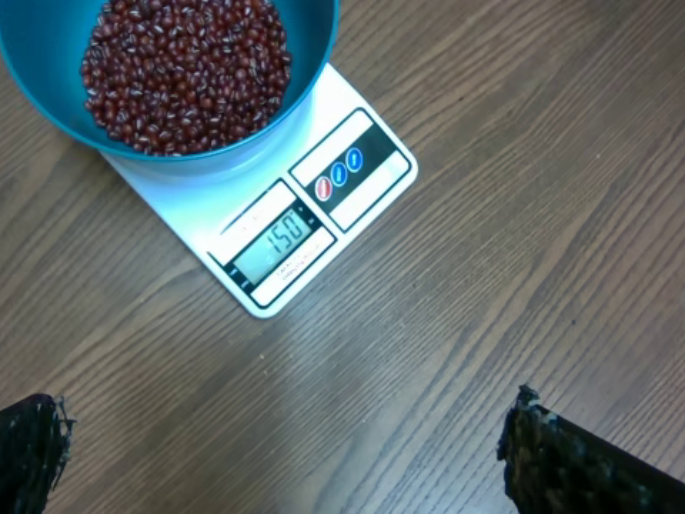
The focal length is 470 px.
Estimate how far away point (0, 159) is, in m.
0.311
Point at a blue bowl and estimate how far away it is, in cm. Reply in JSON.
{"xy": [44, 27], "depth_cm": 24.8}
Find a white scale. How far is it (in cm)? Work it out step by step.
Position in the image: (284, 197)
Opposite edges: (184, 240), (350, 85)
Apparent span = √((350 - 184)² + (240 - 85)²) = 227 px
Real span ≈ 15.0 cm
Depth = focal length · real span / apparent span = 470 · 15.0 / 227 = 31.1 cm
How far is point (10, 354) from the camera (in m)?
0.297
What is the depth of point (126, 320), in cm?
30.4
